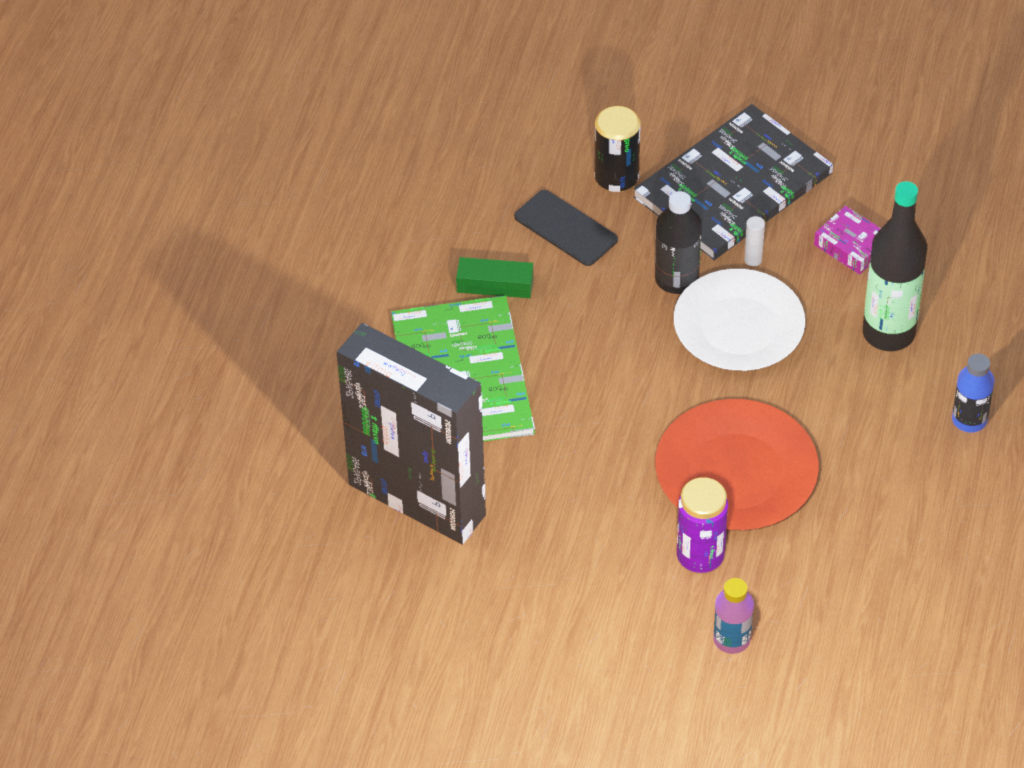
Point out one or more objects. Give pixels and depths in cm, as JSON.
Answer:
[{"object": "book", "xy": [737, 177], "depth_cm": 464.4}, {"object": "box", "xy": [412, 432], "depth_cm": 413.5}]

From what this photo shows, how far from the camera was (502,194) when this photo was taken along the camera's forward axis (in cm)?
465.7

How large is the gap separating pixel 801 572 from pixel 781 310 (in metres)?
0.45

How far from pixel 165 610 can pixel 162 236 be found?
65.9 cm

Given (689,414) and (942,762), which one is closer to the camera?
(942,762)

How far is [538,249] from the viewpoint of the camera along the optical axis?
4.59 meters

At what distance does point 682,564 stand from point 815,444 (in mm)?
280

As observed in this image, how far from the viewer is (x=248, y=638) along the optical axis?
13.719ft

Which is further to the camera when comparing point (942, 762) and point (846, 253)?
point (846, 253)

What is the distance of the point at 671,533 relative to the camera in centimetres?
427.6

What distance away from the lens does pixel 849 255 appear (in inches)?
178.70

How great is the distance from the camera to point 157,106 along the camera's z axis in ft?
15.67

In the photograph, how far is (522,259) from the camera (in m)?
4.58

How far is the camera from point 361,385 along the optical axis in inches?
162.45

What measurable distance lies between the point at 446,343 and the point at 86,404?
51.2 centimetres

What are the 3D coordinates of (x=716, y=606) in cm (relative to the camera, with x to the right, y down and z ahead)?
(26.5, 28.9, 410.3)

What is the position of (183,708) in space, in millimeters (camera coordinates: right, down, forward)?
(-428, 423, 4116)
